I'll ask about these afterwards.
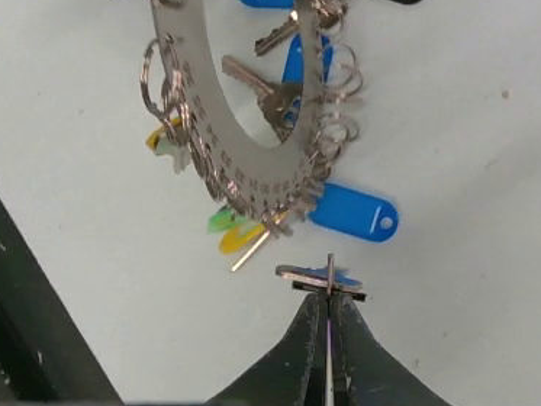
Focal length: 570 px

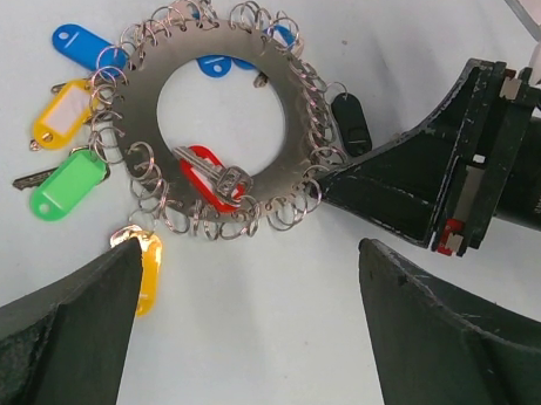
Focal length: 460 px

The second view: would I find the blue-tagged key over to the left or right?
left
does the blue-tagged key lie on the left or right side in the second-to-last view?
right
